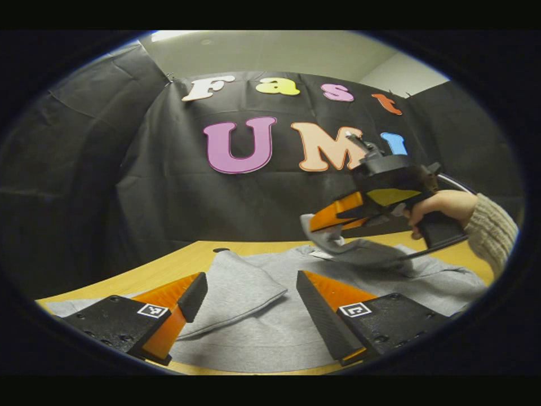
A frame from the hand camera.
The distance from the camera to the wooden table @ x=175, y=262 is 381 mm.
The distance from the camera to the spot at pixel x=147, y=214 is 618 mm.
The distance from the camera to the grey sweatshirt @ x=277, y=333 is 133 mm.
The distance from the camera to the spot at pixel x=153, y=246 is 618 mm.
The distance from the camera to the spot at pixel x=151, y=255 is 614 mm.
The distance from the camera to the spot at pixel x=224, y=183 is 636 mm.
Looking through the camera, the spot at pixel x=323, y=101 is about 660 mm away.
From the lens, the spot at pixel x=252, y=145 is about 635 mm away.
